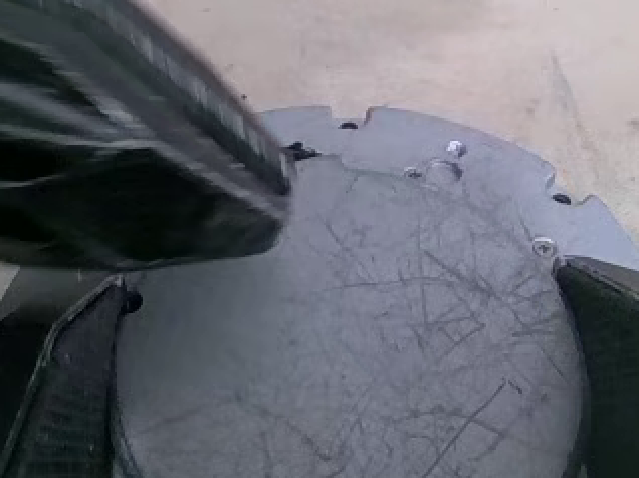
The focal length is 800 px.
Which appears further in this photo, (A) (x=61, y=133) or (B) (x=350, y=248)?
(B) (x=350, y=248)

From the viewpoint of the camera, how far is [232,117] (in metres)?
0.083

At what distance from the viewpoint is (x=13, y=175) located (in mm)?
68

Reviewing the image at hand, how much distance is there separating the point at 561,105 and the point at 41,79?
12.2 centimetres

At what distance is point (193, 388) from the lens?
0.090 metres

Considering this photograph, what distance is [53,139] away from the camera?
6.5 centimetres

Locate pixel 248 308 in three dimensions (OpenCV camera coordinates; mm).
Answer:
(-9, 8, 97)

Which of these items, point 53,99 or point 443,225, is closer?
point 53,99

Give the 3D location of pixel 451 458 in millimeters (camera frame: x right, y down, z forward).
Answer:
(14, 24, 87)

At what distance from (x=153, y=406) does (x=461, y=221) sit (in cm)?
4.6

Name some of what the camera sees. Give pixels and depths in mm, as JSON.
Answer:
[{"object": "lid", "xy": [348, 386], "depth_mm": 92}]

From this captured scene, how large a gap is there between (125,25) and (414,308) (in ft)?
0.157

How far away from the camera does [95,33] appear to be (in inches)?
2.88

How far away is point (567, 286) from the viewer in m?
0.101

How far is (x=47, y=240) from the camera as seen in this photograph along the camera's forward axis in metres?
0.075

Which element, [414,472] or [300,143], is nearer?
[414,472]

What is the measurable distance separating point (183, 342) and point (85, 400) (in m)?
0.016

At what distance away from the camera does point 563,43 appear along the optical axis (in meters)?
0.175
